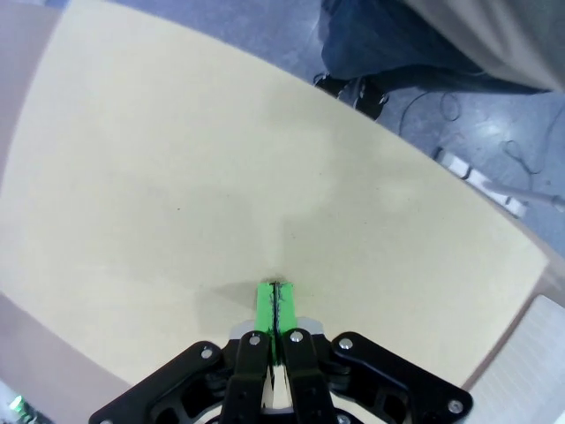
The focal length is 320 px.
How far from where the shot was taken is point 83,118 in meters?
0.138

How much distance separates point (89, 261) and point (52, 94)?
97mm

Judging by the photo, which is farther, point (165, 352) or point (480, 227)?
point (165, 352)

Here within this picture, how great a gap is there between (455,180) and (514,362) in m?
0.283

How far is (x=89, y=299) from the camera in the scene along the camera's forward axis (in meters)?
0.164

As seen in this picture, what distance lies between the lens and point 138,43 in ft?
0.425

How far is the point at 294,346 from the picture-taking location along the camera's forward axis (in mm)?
99

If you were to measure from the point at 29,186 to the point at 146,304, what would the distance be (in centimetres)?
10.1

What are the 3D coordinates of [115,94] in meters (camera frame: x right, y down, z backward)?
(-0.083, -0.061, -0.136)

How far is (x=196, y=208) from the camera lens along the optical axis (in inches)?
5.92

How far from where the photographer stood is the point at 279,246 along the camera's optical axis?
0.155 m

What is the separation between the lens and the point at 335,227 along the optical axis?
15.2 centimetres

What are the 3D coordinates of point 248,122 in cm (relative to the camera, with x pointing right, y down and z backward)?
(-1.6, -4.4, -14.0)

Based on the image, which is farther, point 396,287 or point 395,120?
point 395,120

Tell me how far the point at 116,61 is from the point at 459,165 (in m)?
1.217

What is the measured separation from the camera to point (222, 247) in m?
0.155

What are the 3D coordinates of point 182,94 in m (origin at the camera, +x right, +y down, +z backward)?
(-0.047, -0.058, -0.136)

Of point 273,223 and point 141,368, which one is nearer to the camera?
point 273,223

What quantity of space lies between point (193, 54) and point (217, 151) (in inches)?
1.91

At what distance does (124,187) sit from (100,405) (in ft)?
1.218

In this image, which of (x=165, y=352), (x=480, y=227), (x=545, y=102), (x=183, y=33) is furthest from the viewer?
(x=545, y=102)

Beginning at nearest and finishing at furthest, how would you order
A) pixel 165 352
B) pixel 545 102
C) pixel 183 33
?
pixel 183 33 < pixel 165 352 < pixel 545 102

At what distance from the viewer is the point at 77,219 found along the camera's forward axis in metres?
0.151
